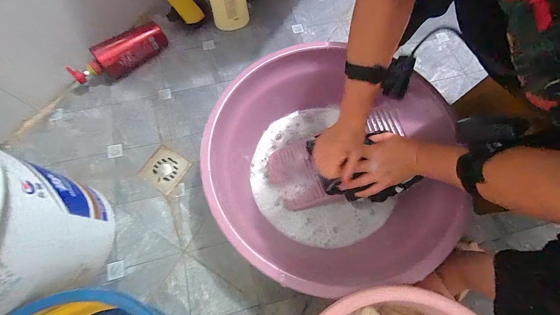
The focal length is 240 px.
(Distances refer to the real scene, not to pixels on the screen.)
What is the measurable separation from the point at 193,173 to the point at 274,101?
0.897 ft

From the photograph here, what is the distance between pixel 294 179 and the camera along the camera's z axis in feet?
1.79

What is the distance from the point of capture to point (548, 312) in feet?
0.90

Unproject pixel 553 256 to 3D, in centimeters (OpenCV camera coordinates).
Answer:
(34.2, 12.3, 29.9)

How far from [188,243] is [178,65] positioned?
0.50m

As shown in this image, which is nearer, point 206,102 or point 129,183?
point 129,183

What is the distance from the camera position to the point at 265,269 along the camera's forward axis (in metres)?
0.37

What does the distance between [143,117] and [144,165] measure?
0.14m

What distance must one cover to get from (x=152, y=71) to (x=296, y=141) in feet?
1.58

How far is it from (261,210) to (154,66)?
0.54 m

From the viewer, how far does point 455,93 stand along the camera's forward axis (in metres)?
0.69

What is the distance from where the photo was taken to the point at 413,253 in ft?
1.31

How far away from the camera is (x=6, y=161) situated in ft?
1.29

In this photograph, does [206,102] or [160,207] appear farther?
[206,102]

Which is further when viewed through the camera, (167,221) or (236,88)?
(167,221)

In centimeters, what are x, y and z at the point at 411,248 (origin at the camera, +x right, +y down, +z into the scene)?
(22.8, 15.8, 41.7)

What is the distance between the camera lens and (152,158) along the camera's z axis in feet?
2.06

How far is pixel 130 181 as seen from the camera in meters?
0.60

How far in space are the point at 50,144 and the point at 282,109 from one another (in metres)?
0.61

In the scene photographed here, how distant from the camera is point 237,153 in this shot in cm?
52.6

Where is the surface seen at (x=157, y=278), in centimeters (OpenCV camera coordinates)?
(-26.5, 26.2, 51.9)
